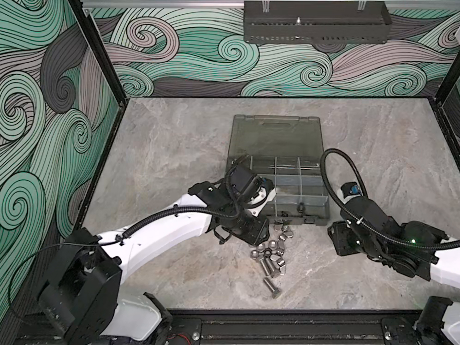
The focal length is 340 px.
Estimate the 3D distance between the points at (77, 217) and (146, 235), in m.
0.648
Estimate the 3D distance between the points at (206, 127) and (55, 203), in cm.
48.5
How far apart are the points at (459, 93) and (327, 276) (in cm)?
78.6
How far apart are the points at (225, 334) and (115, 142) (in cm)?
68.0
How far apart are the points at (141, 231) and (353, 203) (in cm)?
37.7
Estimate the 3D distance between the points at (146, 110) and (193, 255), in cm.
56.7
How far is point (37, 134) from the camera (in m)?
0.832
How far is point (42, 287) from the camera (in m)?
0.445
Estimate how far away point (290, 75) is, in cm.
120.9
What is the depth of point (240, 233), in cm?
72.4
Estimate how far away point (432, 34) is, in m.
1.079
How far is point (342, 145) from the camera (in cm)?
110.7
